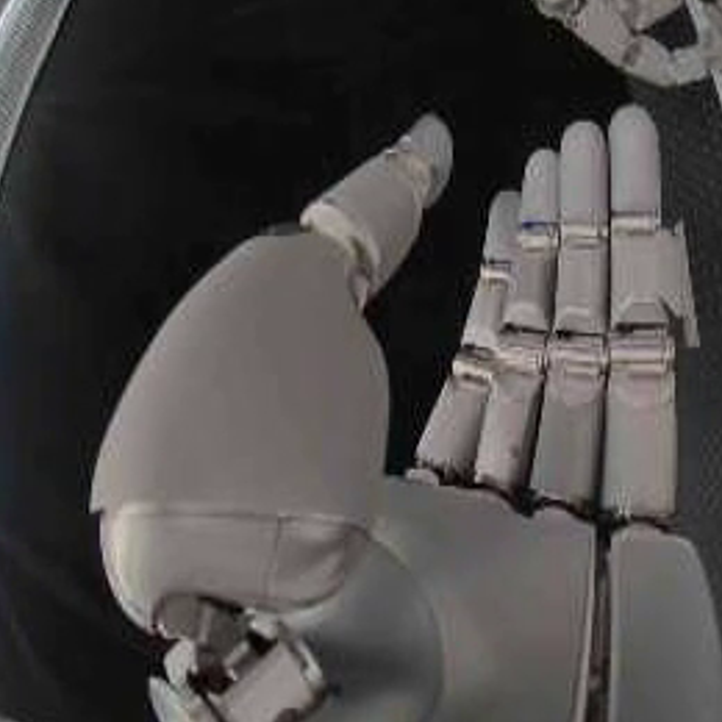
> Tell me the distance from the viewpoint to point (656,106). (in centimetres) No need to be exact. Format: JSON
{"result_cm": 23}
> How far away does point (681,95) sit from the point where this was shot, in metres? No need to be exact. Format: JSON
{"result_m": 0.19}
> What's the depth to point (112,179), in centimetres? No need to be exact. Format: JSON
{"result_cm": 77}
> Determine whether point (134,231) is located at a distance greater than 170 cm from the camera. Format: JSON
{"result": false}
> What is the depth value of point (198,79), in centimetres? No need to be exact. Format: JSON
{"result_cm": 73}
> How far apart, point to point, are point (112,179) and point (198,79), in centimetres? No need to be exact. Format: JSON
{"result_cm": 29}
